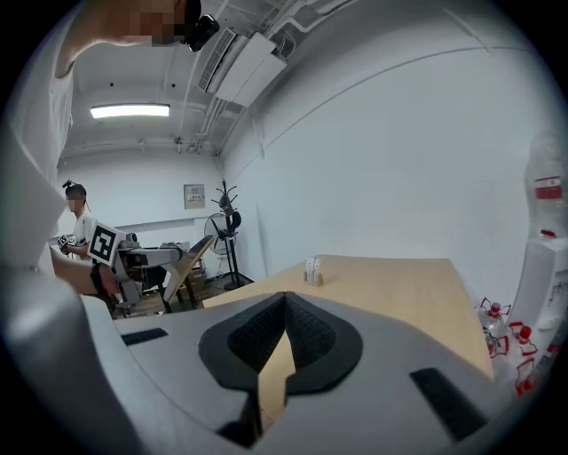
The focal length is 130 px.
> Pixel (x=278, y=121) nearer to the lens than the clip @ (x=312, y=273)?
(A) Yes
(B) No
B
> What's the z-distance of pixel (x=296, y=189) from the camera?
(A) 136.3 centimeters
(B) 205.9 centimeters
A
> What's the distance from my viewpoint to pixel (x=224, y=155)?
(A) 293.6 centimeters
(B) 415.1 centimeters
A
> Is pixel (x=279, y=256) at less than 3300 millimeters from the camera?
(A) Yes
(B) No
A
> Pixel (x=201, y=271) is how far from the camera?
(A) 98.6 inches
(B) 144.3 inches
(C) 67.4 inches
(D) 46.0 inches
A
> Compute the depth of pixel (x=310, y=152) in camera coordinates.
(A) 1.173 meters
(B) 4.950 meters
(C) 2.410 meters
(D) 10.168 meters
A
